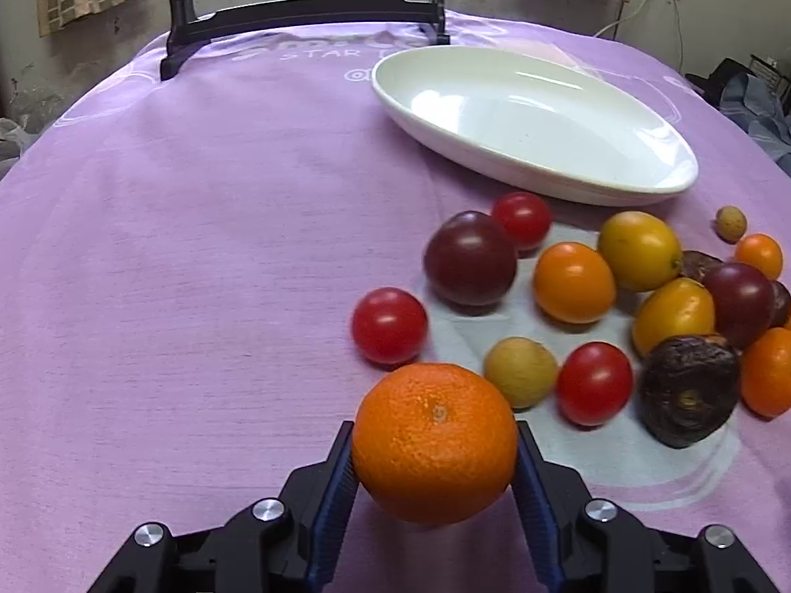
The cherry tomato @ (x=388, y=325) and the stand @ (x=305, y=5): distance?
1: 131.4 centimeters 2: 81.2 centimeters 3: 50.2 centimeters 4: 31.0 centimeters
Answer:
3: 50.2 centimeters
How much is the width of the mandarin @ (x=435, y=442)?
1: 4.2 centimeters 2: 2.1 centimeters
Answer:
1: 4.2 centimeters
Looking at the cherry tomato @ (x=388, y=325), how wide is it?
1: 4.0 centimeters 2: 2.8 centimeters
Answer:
2: 2.8 centimeters
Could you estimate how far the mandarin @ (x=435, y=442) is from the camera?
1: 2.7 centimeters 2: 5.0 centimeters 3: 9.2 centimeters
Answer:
3: 9.2 centimeters
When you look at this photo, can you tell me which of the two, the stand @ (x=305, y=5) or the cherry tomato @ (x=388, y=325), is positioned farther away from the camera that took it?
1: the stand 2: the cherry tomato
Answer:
1: the stand
